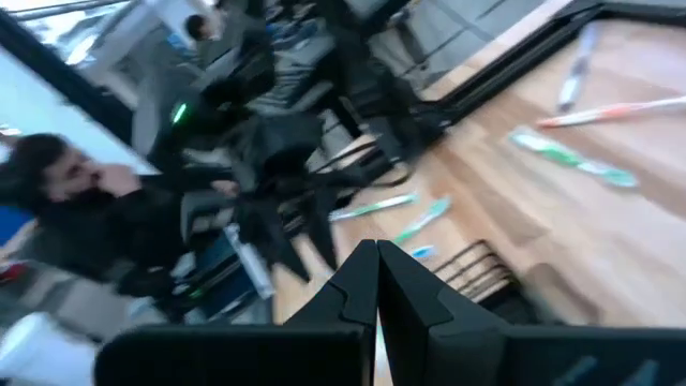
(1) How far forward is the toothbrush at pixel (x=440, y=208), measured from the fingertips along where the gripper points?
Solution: 37.6 cm
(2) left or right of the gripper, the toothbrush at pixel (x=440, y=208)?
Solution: Right
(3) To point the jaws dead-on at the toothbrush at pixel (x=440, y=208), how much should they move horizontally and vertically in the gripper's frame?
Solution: Right: 13.0 cm / down: 14.3 cm
